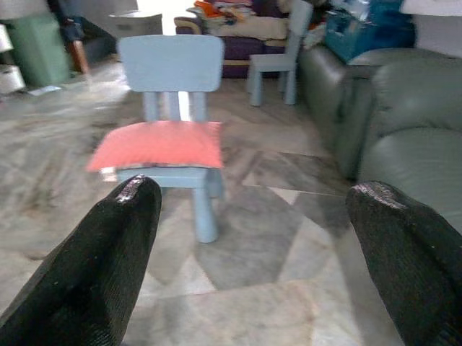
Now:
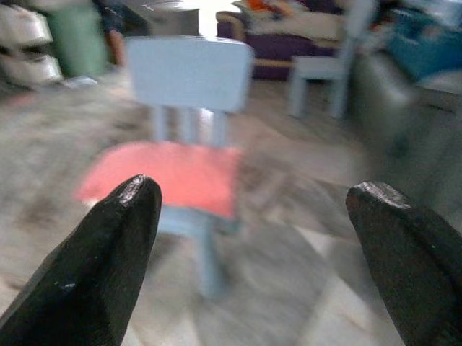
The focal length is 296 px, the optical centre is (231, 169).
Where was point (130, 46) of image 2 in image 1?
[121, 43]
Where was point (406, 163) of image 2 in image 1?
[345, 124]
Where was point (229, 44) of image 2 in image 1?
[206, 38]
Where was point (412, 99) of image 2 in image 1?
[344, 75]
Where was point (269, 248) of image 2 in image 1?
[249, 204]
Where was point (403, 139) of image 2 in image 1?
[341, 106]
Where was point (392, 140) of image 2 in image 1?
[334, 109]
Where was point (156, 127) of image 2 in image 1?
[148, 110]
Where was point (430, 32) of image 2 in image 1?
[350, 26]
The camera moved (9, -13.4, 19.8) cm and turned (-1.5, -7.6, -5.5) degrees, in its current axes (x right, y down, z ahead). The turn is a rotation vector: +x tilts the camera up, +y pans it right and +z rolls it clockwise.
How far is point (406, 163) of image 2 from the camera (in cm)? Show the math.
Same point in image 1: (345, 124)
Lens distortion: small
With the camera's turn undone = (345, 124) rotated by (1.5, 7.6, 5.5) degrees = (398, 127)
Parallax in y = 127 − 163 = -36 px
Pixels from centre = 127 − 169 = -42 px
Depth = (focal length × move down − pixels from centre × move ahead) ÷ parallax = (296 × (-13.4) − (-42) × 19.8) ÷ (-36) = (-3966.4 − (-831.6)) ÷ (-36) = -3134.8 ÷ (-36) = 87.1 cm
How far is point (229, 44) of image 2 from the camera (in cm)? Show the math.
Same point in image 1: (206, 38)
Lens distortion: small
With the camera's turn undone = (206, 38) rotated by (1.5, 7.6, 5.5) degrees = (258, 29)
Parallax in x = 258 − 229 = 29 px
Pixels from centre = 258 − 231 = 27 px
Depth = (focal length × move right − pixels from centre × move ahead) ÷ parallax = (296 × 9 − 27 × 19.8) ÷ 29 = (2664 − 534.6) ÷ 29 = 2129.4 ÷ 29 = 73.4 cm
